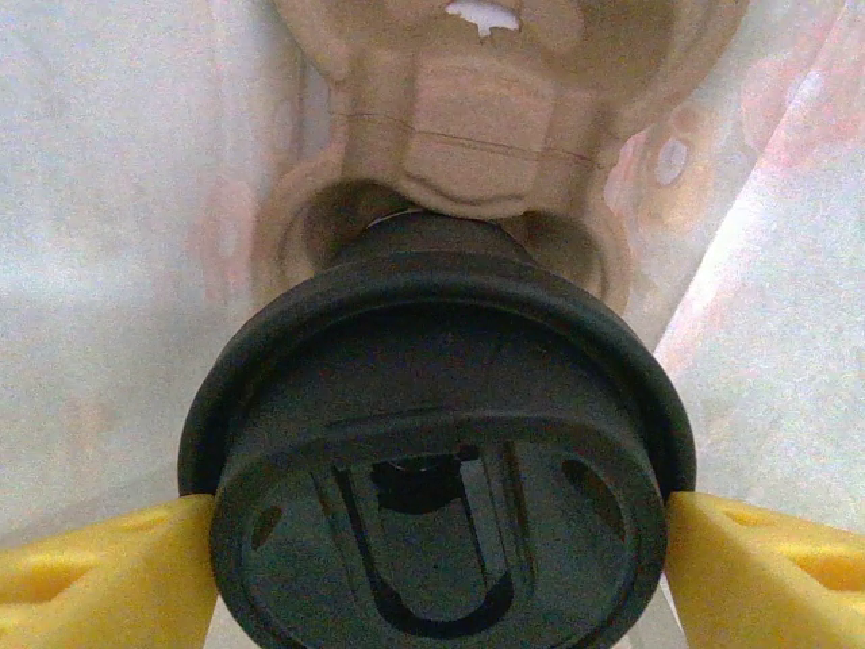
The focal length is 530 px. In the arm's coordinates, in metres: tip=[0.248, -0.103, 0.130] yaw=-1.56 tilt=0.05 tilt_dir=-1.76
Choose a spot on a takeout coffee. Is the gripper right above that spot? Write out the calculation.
Takeout coffee: at (433, 446)
Going straight down, the gripper lands at: (442, 521)
Offset right in the picture ≈ -0.002 m
Offset up in the picture ≈ 0.025 m
Picture right, in the arm's axes = (cos(yaw), sin(yaw)) = (cos(-1.56), sin(-1.56)) = (0.011, -1.000)
Picture up, in the arm's axes = (-sin(yaw), cos(yaw)) = (1.000, 0.011)
Move = offset right · picture right + offset up · picture up = -0.002 · (0.011, -1.000) + 0.025 · (1.000, 0.011) = (0.025, 0.002) m
Goal = tip + move = (0.248, -0.103) + (0.025, 0.002) = (0.273, -0.101) m
Distance to move = √(0.025² + 0.002²) = 0.025 m
Lined up (within 0.02 m)? 0.025 ≥ 0.02, so no
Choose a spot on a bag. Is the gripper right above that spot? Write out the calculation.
Bag: at (122, 203)
Going straight down, the gripper lands at: (442, 521)
Offset right in the picture ≈ -0.103 m
Offset up in the picture ≈ 0.033 m
Picture right, in the arm's axes = (cos(yaw), sin(yaw)) = (cos(-1.56), sin(-1.56)) = (0.011, -1.000)
Picture up, in the arm's axes = (-sin(yaw), cos(yaw)) = (1.000, 0.011)
Move = offset right · picture right + offset up · picture up = -0.103 · (0.011, -1.000) + 0.033 · (1.000, 0.011) = (0.032, 0.103) m
Goal = tip + move = (0.248, -0.103) + (0.032, 0.103) = (0.280, 0.000) m
Distance to move = √(0.032² + 0.103²) = 0.108 m
Lined up (within 0.02 m)? 0.108 ≥ 0.02, so no
